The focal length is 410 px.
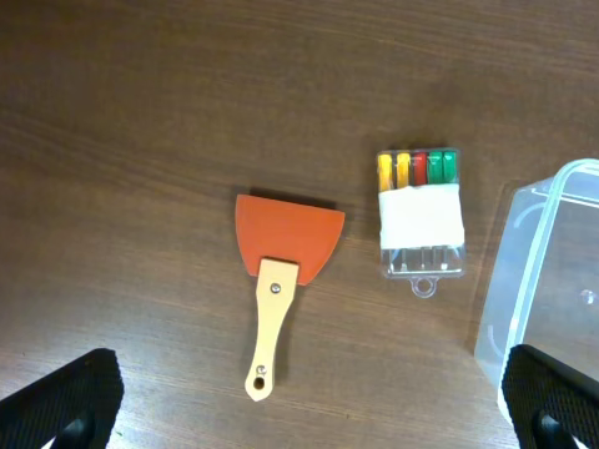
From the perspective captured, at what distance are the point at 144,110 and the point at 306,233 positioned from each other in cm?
19.7

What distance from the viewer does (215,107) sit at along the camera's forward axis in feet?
1.261

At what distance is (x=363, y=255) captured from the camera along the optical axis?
0.367m

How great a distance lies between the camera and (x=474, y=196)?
356 millimetres

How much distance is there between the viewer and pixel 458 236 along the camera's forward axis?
324 millimetres

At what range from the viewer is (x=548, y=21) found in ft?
1.141

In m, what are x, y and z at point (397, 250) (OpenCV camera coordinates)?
(0.082, 0.021, 0.335)

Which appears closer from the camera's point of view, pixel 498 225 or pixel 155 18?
pixel 498 225

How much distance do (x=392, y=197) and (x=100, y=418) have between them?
0.284 metres

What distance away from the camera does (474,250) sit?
13.99 inches

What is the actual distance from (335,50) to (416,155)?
0.123 m

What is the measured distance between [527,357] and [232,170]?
1.074 ft

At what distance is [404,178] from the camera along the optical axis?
0.344m

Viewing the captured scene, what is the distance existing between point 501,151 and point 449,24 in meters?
0.124

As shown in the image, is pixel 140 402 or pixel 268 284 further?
pixel 140 402

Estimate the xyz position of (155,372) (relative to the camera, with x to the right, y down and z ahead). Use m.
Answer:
(-0.137, 0.142, 0.391)

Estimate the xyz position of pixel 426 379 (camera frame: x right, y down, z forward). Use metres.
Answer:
(0.115, 0.141, 0.361)

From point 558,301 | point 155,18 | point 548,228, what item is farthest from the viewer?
point 155,18

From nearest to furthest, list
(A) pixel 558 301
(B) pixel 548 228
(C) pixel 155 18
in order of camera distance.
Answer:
(B) pixel 548 228
(A) pixel 558 301
(C) pixel 155 18

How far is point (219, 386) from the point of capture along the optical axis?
1.260ft

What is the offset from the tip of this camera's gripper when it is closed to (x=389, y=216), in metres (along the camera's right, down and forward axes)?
(0.073, -0.041, 0.241)

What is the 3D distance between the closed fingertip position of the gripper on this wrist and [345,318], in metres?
0.282

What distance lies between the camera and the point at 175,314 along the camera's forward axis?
389 mm

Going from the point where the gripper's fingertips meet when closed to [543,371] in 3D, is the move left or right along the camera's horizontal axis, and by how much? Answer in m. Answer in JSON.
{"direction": "right", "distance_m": 0.046}

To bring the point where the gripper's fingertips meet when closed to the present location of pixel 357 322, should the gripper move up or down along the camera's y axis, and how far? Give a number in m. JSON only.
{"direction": "down", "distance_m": 0.055}

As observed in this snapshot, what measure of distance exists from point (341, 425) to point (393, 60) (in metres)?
0.338

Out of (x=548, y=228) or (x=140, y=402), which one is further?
(x=140, y=402)
